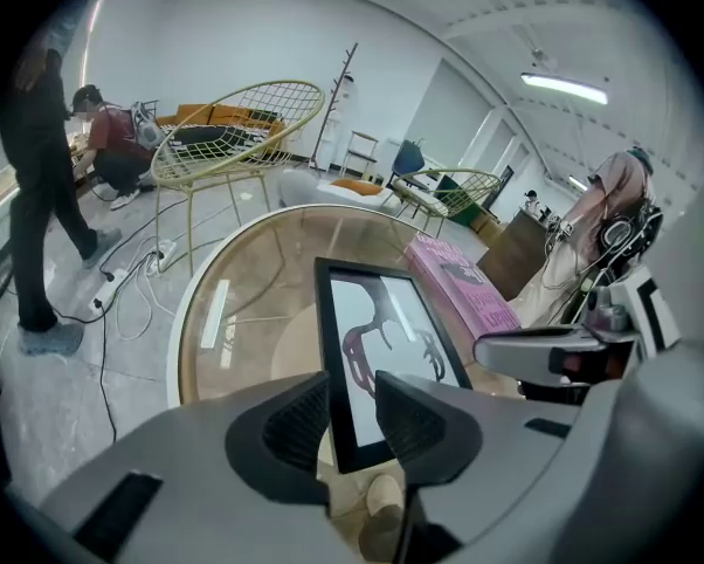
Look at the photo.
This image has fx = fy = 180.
Which is farther away in this picture, point (305, 194) or point (366, 167)? Reply in plain English. In this photo, of point (305, 194) and point (366, 167), the more distant one is point (366, 167).
closest to cam between point (497, 280) and point (312, 166)? Reply in plain English. In the comparison between point (497, 280) and point (312, 166), the closer to the camera is point (497, 280).
Check if point (192, 269) is closer to camera than point (394, 343). Answer yes or no. no
